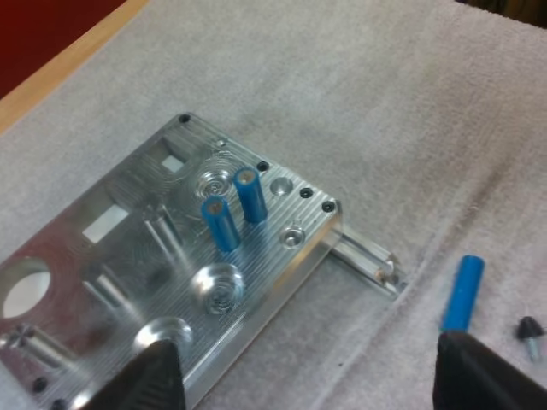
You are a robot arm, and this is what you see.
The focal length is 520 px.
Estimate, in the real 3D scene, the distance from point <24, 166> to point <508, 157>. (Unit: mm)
473 millimetres
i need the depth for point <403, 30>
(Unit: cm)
57.9 centimetres
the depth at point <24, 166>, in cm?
53.8 centimetres
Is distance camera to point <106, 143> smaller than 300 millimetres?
no
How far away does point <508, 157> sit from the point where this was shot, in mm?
470 millimetres
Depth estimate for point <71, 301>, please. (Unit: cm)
37.9 centimetres
